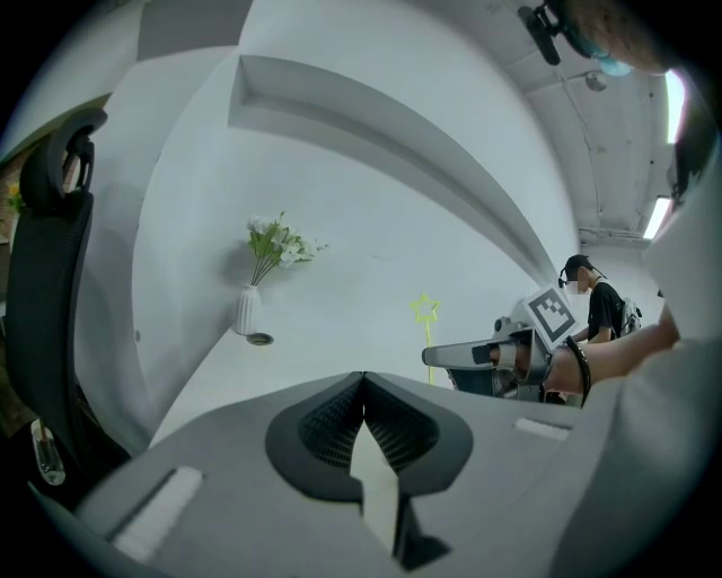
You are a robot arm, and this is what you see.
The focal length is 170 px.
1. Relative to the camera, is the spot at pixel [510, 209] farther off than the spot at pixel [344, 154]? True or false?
True.
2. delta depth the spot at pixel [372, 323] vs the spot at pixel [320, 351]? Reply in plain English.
The spot at pixel [372, 323] is 157 mm farther back.
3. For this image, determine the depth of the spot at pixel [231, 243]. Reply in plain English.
Looks like 387 mm.
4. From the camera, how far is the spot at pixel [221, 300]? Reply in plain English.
Close to 400 mm.
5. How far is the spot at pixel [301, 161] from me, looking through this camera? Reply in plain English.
Its depth is about 410 mm.
